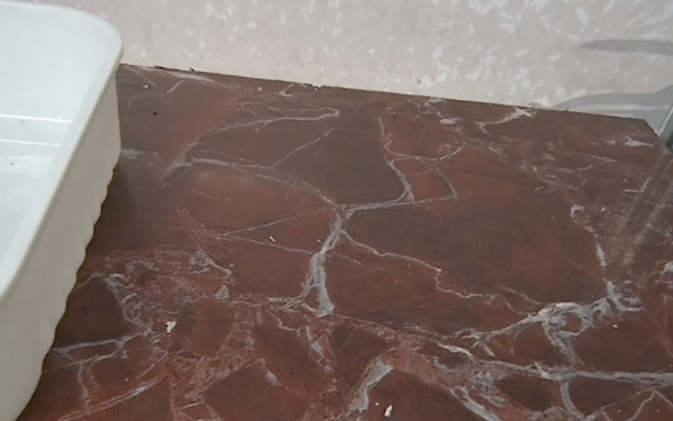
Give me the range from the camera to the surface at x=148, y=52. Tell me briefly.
In this image, the depth of the surface at x=148, y=52 is roughly 0.442m.
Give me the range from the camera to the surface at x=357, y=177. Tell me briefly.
In this image, the depth of the surface at x=357, y=177 is roughly 0.343m.
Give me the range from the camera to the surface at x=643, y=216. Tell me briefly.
In this image, the depth of the surface at x=643, y=216 is roughly 0.348m.
